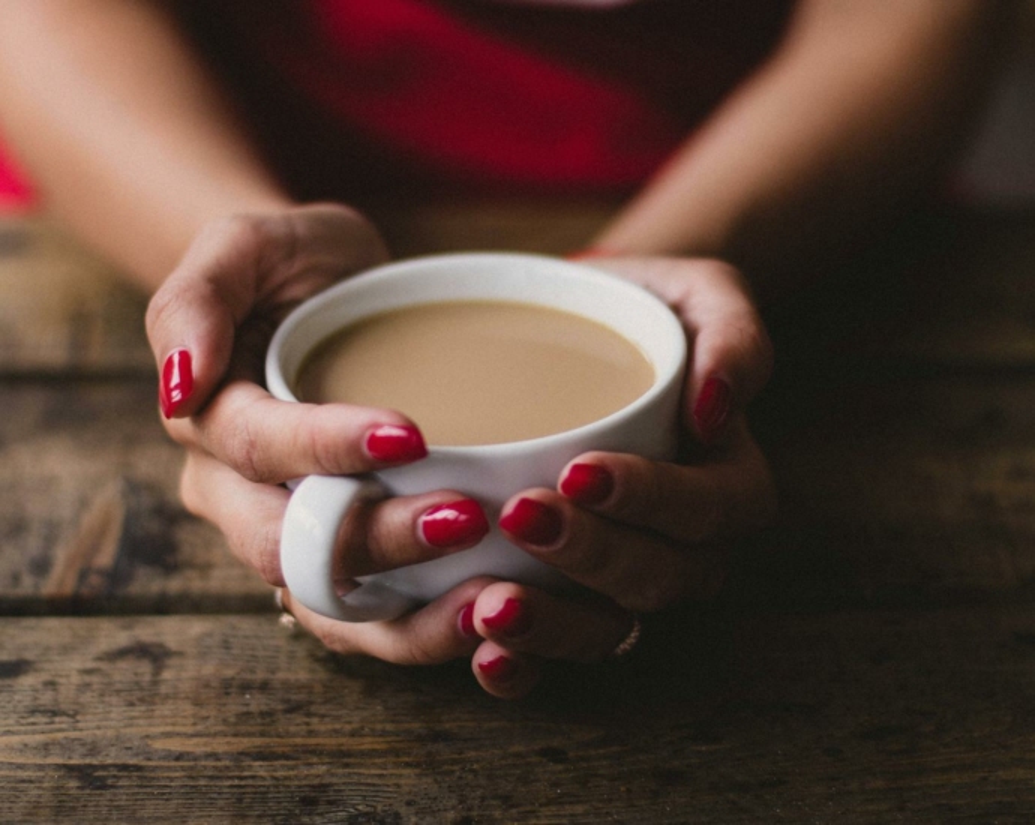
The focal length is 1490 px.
Prompt: which is nearer, the white ceramic mug at (467, 461) or point (993, 413)
Response: white ceramic mug at (467, 461)

Prompt: From the camera, how far is point (36, 488)? (Unit: metres) Just the number.
Response: 0.408

Prompt: I'd like to know how much farther point (228, 171) is than point (575, 545) from where the camera is. (Unit: metres) Just the number.
Response: 0.156

Prompt: Estimate, in the real 3D scene, the distance from the white ceramic mug at (467, 461) to the cup of coffee at (473, 401). (Unit: metres) Just the number.
Response: 0.043

Prompt: Estimate how far from the lens the cup of coffee at (473, 401) is. (Unit: metres) Just the number.
Response: 0.343

Prompt: For the log: distance between point (993, 413) and point (575, 545)? (Unit: metres) Just the number.
Response: 0.181

